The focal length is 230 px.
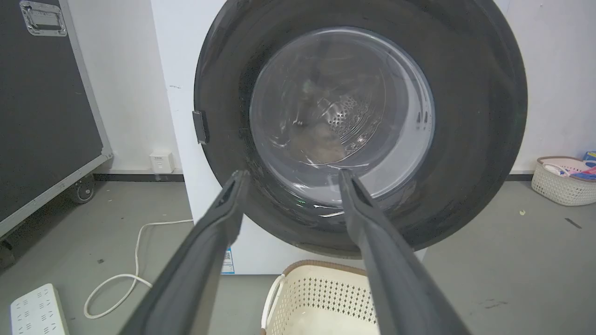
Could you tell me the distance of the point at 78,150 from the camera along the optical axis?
88.2 cm

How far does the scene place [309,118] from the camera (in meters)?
0.477

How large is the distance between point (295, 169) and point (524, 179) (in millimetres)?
1374

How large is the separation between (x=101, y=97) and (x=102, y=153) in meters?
0.249

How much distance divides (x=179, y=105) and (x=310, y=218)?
337 millimetres

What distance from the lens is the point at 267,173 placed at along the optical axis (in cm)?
48.2

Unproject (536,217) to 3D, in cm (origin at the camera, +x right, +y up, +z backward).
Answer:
(100.5, -22.7, -90.3)

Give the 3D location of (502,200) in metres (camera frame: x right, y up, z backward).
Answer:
(0.945, -0.171, -1.009)

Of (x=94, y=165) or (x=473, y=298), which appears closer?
(x=473, y=298)

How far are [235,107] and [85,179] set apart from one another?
0.997 m

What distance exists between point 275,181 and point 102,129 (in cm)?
99.6

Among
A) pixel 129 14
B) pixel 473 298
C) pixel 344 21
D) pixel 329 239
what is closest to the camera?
pixel 344 21

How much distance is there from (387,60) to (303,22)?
15.9cm

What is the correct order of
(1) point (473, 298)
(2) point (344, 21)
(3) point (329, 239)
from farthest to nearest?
(1) point (473, 298), (3) point (329, 239), (2) point (344, 21)

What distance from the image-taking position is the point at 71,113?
0.842m

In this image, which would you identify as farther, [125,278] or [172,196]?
[172,196]

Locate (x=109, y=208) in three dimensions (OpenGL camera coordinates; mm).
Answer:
(-795, -195, -943)

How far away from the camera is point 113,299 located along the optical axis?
592 mm

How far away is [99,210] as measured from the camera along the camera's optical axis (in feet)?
3.059

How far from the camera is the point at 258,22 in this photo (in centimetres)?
34.5

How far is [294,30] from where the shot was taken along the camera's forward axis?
1.198 ft

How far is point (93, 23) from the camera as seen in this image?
0.826m
